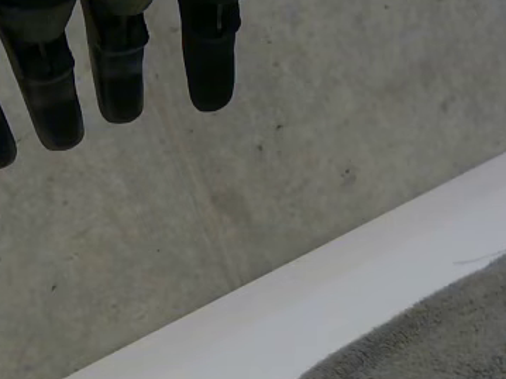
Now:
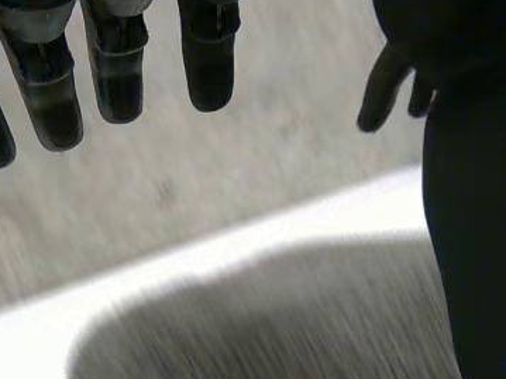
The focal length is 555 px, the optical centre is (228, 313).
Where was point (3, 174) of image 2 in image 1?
[213, 170]
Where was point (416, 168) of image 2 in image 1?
out of view
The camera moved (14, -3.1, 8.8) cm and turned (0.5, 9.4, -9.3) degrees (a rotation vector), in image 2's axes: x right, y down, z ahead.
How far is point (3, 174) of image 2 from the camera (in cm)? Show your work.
Same point in image 1: (213, 170)
Lens distortion: small
Corrected for the turn = (213, 170) rotated by (-0.5, -9.4, 9.3) degrees = (145, 165)
Parallax in x = 145 - 3 = 142 px
Pixels from centre = 145 - 228 = -83 px
Depth = (focal length * move right - pixels from centre * move ahead) / parallax = (555 * 14 - (-83) * 8.8) / 142 = (7770 - (-730.4)) / 142 = 8500.4 / 142 = 59.9 cm
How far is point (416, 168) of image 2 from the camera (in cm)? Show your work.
Same point in image 1: out of view, so can't triangulate
Depth by eye ~ 89.5 cm
